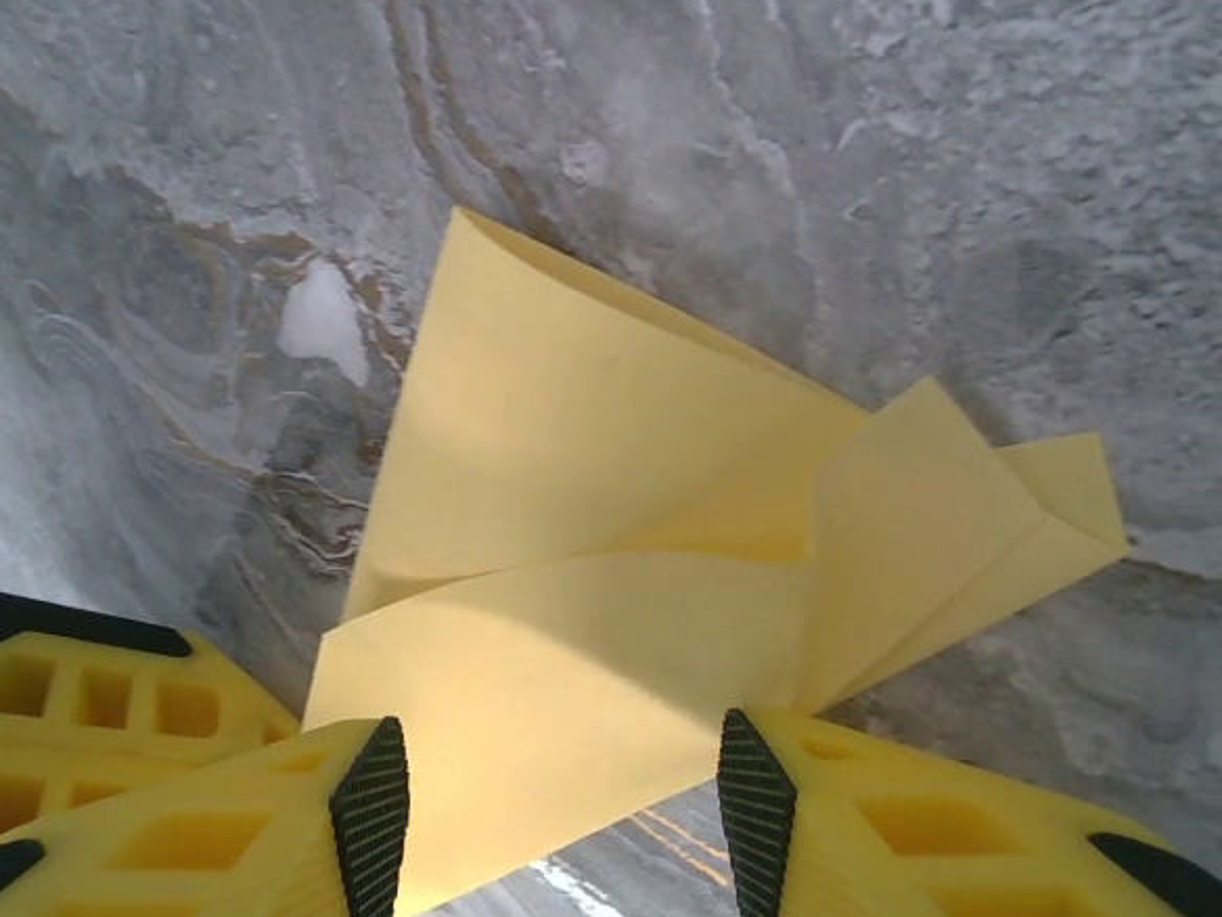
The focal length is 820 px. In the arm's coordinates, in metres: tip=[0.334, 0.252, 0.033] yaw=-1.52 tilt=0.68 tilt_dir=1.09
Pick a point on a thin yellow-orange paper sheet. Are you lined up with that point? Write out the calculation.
Thin yellow-orange paper sheet: at (639, 530)
Where the gripper would land if lowered vertically: (616, 714)
Error right in the picture ≈ 0.002 m
Error up in the picture ≈ 0.024 m
Picture right, in the arm's axes = (cos(yaw), sin(yaw)) = (cos(-1.52), sin(-1.52)) = (0.051, -0.999)
Picture up, in the arm's axes = (-sin(yaw), cos(yaw)) = (0.999, 0.051)
Move = error right · picture right + error up · picture up = 0.002 · (0.051, -0.999) + 0.024 · (0.999, 0.051) = (0.024, -0.001) m
Target = tip + move = (0.334, 0.252) + (0.024, -0.001) = (0.358, 0.251) m
Length of the move = √(0.024² + (-0.001)²) = 0.024 m
Lined up (within 0.02 m)? 0.024 ≥ 0.02, so no
